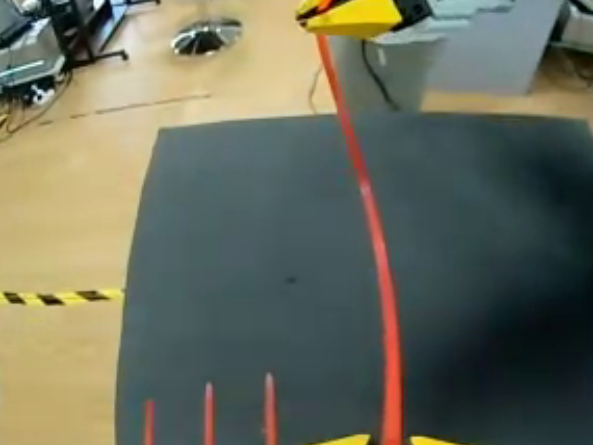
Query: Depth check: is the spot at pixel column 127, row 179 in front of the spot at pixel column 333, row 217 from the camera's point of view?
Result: no
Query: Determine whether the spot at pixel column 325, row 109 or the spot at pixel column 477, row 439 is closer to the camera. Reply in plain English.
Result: The spot at pixel column 477, row 439 is closer.
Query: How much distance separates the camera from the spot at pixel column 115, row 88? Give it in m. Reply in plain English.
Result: I'd say 2.01 metres.
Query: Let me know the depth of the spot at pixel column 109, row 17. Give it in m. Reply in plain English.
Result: About 2.39 metres.
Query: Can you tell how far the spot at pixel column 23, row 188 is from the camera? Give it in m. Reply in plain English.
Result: 1.70 metres or so.
